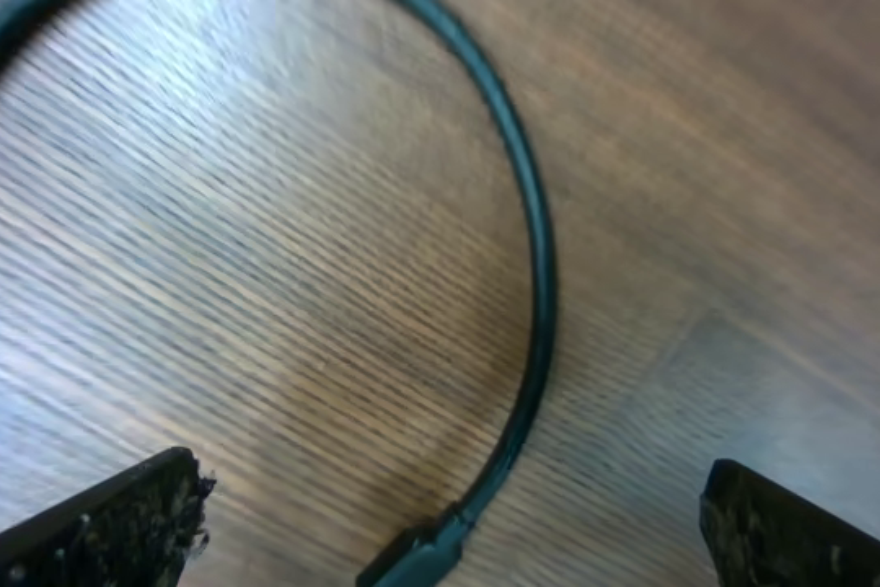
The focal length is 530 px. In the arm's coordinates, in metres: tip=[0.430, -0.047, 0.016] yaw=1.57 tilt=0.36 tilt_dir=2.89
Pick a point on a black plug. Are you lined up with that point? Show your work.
Black plug: pixel (419, 556)
Where the gripper would land: (444, 428)
Offset right in the picture ~ -0.006 m
Offset up in the picture ~ -0.031 m
Picture right, in the arm's axes = (cos(yaw), sin(yaw)) = (cos(1.57), sin(1.57)) = (0.001, 1.000)
Picture up, in the arm's axes = (-sin(yaw), cos(yaw)) = (-1.000, 0.001)
Move = offset right * picture right + offset up * picture up = -0.006 * (0.001, 1.000) + (-0.031) * (-1.000, 0.001) = (0.031, -0.006) m
Goal = tip + move = (0.430, -0.047) + (0.031, -0.006) = (0.461, -0.053) m
Length of the move = sqrt(0.031**2 + (-0.006)**2) = 0.032 m
Lined up (within 0.02 m)? 0.032 >= 0.02, so no
